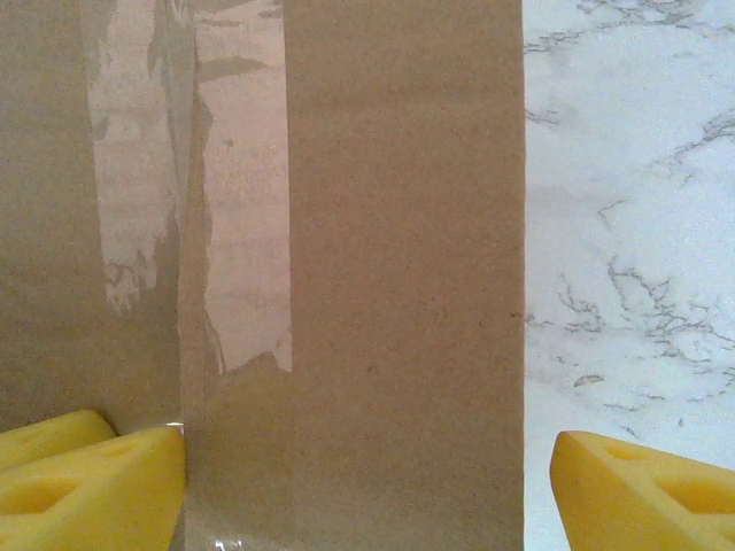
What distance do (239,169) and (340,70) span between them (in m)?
0.03

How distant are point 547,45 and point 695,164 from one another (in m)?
0.10

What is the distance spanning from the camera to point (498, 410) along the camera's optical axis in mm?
82

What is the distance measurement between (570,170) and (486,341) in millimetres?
182

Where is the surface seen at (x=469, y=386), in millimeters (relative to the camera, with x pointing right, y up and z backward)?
(19, -20, -84)

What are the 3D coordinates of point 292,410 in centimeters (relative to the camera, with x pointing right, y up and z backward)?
(-1.6, -2.8, -9.6)

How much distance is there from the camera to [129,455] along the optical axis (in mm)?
76

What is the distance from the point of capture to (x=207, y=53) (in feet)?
0.35

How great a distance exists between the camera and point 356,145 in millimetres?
95

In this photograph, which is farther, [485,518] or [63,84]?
[63,84]

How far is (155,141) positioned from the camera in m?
0.12

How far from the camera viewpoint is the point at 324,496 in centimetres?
9.3

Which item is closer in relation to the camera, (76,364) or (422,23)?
(422,23)

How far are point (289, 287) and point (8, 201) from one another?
0.09 metres

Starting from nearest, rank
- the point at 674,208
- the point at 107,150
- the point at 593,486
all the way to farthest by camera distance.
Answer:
the point at 593,486 → the point at 107,150 → the point at 674,208

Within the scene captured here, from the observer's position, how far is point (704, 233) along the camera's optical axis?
0.22 meters

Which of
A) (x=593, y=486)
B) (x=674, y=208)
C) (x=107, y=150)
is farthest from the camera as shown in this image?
(x=674, y=208)

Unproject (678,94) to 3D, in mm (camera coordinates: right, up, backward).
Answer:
(154, 92, -222)

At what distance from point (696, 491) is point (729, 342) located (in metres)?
0.20

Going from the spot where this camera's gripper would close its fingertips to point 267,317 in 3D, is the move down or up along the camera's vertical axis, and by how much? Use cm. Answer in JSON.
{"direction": "up", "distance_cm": 2.7}

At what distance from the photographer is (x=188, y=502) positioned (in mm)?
99

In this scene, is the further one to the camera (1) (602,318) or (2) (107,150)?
(1) (602,318)

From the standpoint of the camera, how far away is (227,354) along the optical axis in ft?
0.34

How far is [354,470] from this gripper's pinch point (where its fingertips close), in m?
0.005

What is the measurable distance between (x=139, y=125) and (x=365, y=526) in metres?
0.11

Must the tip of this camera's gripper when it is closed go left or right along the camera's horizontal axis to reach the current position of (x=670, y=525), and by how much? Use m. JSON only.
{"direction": "right", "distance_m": 0.039}

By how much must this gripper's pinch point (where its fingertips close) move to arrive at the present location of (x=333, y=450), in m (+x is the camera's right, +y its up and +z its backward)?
(-0.007, 0.001, 0.001)
